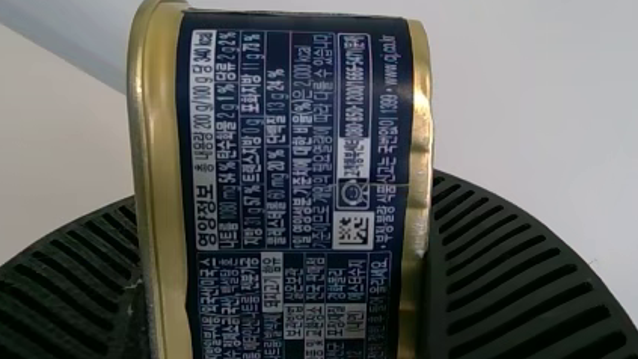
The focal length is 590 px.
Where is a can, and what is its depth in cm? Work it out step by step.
Location: (284, 124)
Edges: (139, 239), (427, 226)
Size in pixels = sqrt((427 - 139)**2 + (239 - 226)**2) = 288 px
Real size ~ 4.8 cm
Depth = focal length * real size / size in pixels = 590 * 4.8 / 288 = 9.8 cm
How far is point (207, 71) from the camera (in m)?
0.09
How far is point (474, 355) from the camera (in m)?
0.08
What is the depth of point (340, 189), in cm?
9.7
